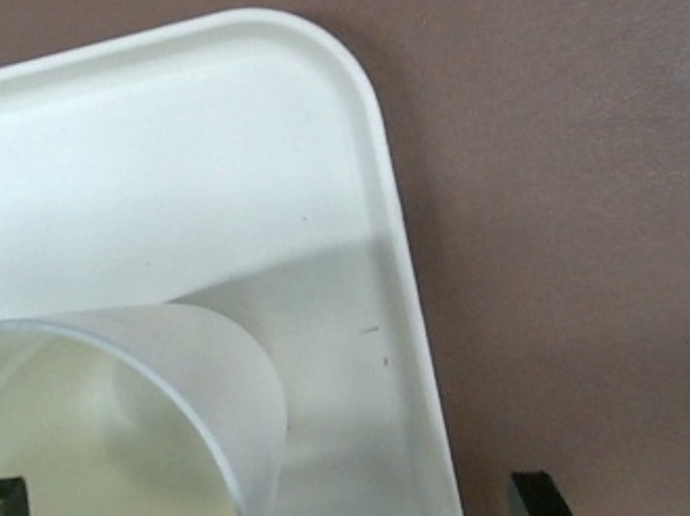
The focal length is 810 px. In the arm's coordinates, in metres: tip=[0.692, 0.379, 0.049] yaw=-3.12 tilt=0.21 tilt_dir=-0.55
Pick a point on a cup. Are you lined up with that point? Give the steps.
Cup: at (137, 418)
Spot straight below the gripper: (268, 487)
Error right in the picture ~ -0.045 m
Error up in the picture ~ 0.001 m
Picture right, in the arm's axes = (cos(yaw), sin(yaw)) = (cos(-3.12), sin(-3.12)) = (-1.000, -0.022)
Picture up, in the arm's axes = (-sin(yaw), cos(yaw)) = (0.022, -1.000)
Move = error right * picture right + error up * picture up = -0.045 * (-1.000, -0.022) + 0.001 * (0.022, -1.000) = (0.045, 0.000) m
New position = tip + move = (0.692, 0.379) + (0.045, 0.000) = (0.737, 0.379) m
Distance to move = sqrt(0.045**2 + 0.000**2) = 0.045 m
Lined up (within 0.02 m)? 0.045 >= 0.02, so no
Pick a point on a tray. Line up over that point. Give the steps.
Tray: at (202, 162)
Spot straight below the gripper: (268, 487)
Error right in the picture ~ -0.027 m
Error up in the picture ~ 0.068 m
Picture right, in the arm's axes = (cos(yaw), sin(yaw)) = (cos(-3.12), sin(-3.12)) = (-1.000, -0.022)
Picture up, in the arm's axes = (-sin(yaw), cos(yaw)) = (0.022, -1.000)
Move = error right * picture right + error up * picture up = -0.027 * (-1.000, -0.022) + 0.068 * (0.022, -1.000) = (0.028, -0.067) m
New position = tip + move = (0.692, 0.379) + (0.028, -0.067) = (0.720, 0.312) m
Distance to move = sqrt(0.028**2 + (-0.067)**2) = 0.073 m
Lined up already (within 0.02 m)? 0.073 >= 0.02, so no
